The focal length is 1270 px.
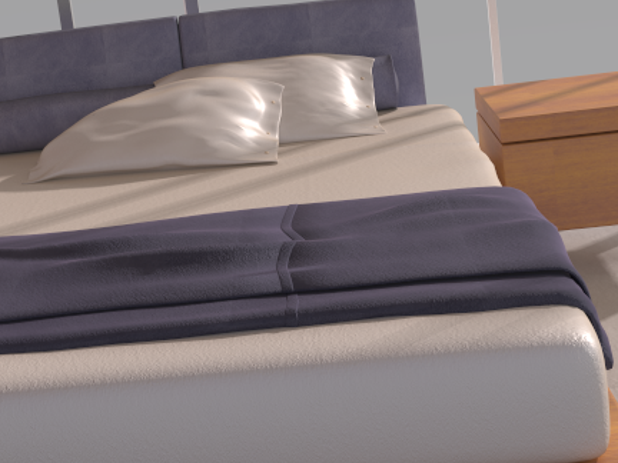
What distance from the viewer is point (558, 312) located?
2.47 meters

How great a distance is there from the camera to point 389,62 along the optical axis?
4340mm

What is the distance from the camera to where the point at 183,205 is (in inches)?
137

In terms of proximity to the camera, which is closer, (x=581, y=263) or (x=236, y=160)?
(x=236, y=160)

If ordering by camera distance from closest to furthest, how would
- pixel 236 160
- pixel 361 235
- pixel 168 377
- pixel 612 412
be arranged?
pixel 168 377 < pixel 612 412 < pixel 361 235 < pixel 236 160

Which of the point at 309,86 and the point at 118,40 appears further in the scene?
the point at 118,40

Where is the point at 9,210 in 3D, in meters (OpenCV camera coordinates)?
(-0.87, -0.06, 3.63)

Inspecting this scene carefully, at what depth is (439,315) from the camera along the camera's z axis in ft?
8.20

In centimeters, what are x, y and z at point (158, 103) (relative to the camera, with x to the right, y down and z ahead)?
(-48, -41, 401)

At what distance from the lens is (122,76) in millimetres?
4491

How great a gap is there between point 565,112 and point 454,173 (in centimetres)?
75

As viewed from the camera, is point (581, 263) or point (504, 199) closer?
point (504, 199)

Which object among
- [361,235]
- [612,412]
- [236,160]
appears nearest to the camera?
[612,412]

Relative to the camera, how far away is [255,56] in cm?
448

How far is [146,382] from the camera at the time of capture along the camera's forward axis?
236 centimetres

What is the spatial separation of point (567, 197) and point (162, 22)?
4.96ft

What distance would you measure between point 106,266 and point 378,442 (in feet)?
2.67

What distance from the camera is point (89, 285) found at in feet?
9.15

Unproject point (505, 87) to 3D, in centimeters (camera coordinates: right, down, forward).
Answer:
(69, -51, 455)

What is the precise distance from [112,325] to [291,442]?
0.46 m

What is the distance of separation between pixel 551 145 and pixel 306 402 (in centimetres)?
200

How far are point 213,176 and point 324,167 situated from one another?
0.33 meters

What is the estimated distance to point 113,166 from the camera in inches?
153
